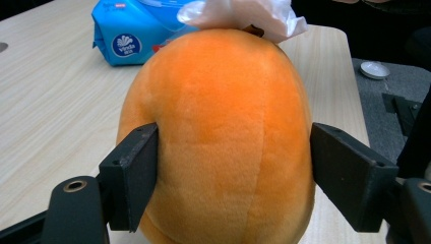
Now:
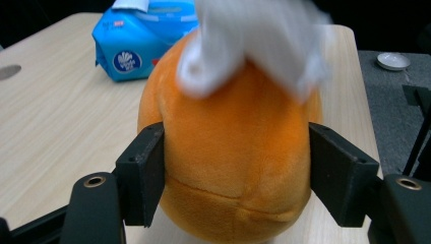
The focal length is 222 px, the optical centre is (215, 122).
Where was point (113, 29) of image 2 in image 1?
[114, 11]
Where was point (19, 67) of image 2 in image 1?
[6, 45]
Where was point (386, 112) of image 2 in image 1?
[367, 117]
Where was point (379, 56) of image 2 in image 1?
[362, 64]
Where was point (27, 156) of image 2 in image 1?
[17, 134]
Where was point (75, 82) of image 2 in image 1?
[69, 64]
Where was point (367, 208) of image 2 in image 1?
on the gripper
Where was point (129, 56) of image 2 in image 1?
[129, 40]
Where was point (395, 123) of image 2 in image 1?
[374, 128]
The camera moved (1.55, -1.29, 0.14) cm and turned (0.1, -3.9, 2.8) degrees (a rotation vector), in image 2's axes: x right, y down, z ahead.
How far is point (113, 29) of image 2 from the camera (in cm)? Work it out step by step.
In image 1: (114, 11)
Lens distortion: small
With the camera's turn undone = (114, 11) rotated by (-0.1, 3.9, -2.8) degrees = (127, 19)
Parallax in x = 127 - 113 = 14 px
Pixels from centre = 127 - 215 = -88 px
Depth = (focal length * move right - pixels from centre * move ahead) / parallax = (222 * 1.55 - (-88) * 0.14) / 14 = (344.1 - (-12.32)) / 14 = 356.42 / 14 = 25.5 cm
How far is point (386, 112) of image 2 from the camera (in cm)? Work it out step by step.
In image 1: (367, 117)
Lens distortion: small
With the camera's turn undone = (367, 117) rotated by (-0.1, 3.9, -2.8) degrees = (390, 109)
Parallax in x = 390 - 386 = 4 px, too small to triangulate
Estimated depth ~ 108.1 cm
